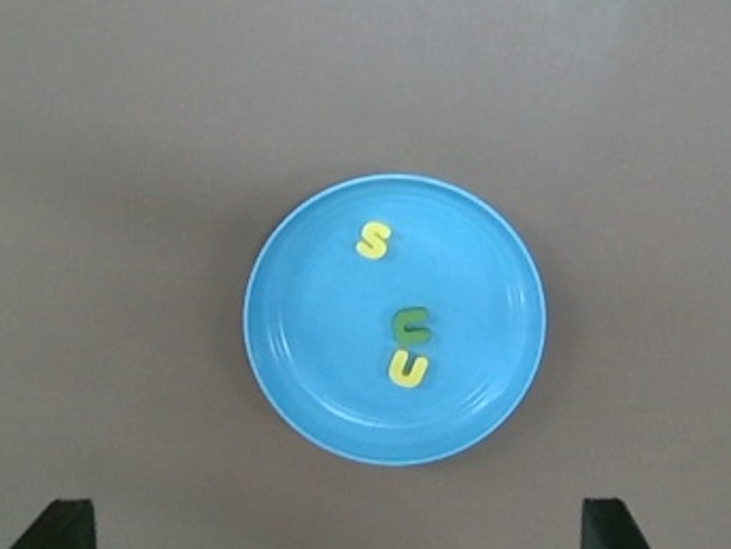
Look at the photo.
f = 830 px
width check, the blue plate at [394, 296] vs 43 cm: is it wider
No.

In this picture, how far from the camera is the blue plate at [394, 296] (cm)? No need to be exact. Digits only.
55

